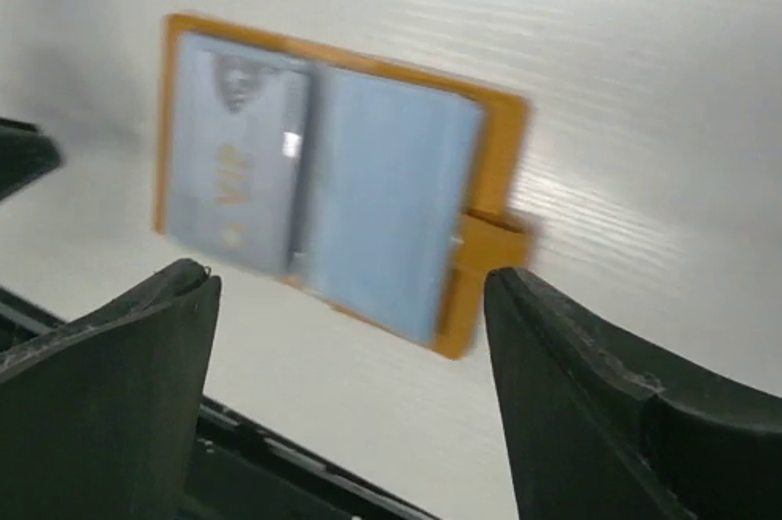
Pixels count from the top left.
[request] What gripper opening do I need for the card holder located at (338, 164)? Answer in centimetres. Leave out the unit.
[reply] 9.9
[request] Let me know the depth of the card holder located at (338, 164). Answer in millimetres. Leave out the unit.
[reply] 263
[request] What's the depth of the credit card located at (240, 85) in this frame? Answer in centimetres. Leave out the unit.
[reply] 27.5
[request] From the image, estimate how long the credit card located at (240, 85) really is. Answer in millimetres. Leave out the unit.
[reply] 93
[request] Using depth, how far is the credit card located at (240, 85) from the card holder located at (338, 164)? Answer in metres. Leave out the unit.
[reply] 0.053
